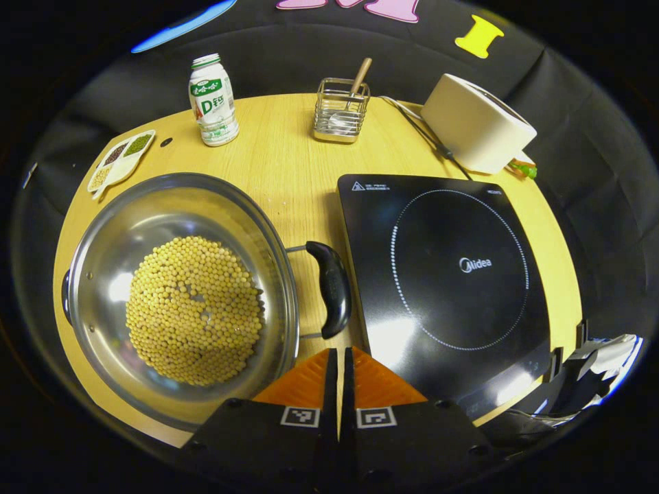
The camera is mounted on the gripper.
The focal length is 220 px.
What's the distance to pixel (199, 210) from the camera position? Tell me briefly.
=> Roughly 214 millimetres from the viewpoint.
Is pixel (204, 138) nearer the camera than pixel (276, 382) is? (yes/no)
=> no
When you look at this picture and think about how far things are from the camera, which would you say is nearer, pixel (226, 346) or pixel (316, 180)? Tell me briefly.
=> It looks like pixel (226, 346) is nearer.
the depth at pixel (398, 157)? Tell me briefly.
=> It's 319 millimetres away.
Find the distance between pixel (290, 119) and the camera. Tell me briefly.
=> Maybe 346 millimetres.
